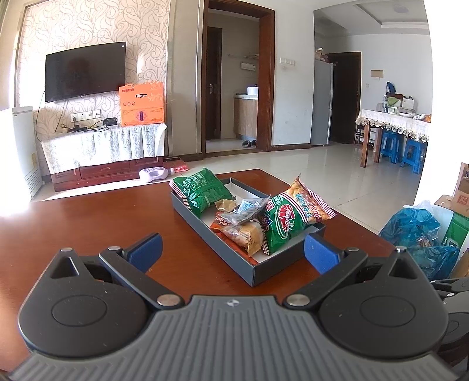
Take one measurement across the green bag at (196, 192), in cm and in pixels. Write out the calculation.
Actual size ≈ 10.8 cm
Endpoints: (180, 201), (219, 180)
Size in the image = √((219 - 180)² + (201 - 180)²) = 44 px
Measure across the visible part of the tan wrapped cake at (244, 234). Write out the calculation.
Actual size ≈ 5.1 cm
Endpoints: (236, 244), (256, 222)
Size in the image = √((256 - 236)² + (244 - 222)²) = 30 px
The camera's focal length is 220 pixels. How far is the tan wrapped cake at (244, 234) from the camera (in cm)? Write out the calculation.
Depth = focal length × actual size / size in the image = 220 × 5.1 / 30 = 37.4 cm
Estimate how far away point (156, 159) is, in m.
2.046
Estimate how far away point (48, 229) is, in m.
0.395
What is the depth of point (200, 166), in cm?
241.2
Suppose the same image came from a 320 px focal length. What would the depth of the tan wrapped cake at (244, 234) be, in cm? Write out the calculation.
Depth = focal length × actual size / size in the image = 320 × 5.1 / 30 = 54.4 cm
